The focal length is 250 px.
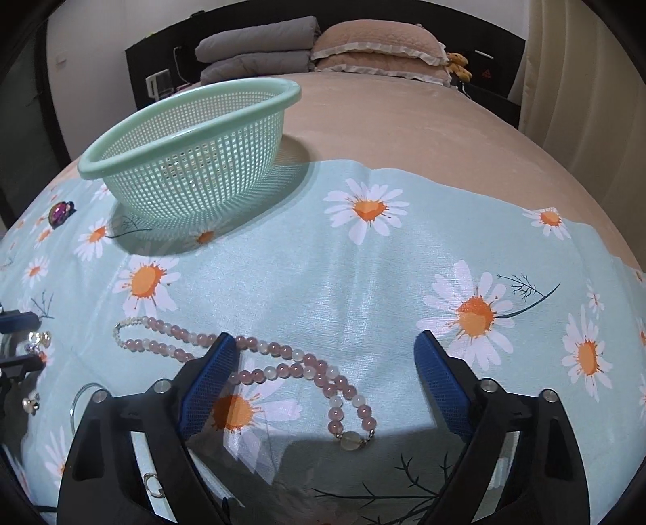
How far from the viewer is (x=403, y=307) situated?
0.120 metres

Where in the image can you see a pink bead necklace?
(282, 367)

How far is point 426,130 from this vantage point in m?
0.294

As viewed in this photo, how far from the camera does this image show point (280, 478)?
70 millimetres

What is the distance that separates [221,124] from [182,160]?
0.031 m

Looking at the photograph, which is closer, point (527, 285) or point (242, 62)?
point (527, 285)

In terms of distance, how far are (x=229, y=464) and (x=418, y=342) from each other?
0.098 metres

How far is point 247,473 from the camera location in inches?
2.78

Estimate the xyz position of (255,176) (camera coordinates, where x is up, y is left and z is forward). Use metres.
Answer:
(0.072, 0.051, 0.179)

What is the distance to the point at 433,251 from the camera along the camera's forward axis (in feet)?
0.458

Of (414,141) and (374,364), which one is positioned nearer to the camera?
(374,364)

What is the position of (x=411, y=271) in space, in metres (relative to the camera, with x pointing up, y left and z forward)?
(-0.002, -0.050, 0.132)

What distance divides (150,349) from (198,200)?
0.105 meters

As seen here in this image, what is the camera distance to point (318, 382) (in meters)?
0.100

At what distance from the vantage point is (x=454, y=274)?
0.424ft

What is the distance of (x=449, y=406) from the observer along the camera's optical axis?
0.069 metres

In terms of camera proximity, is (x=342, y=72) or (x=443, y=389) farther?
(x=342, y=72)

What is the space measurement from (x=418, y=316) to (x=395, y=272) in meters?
0.028
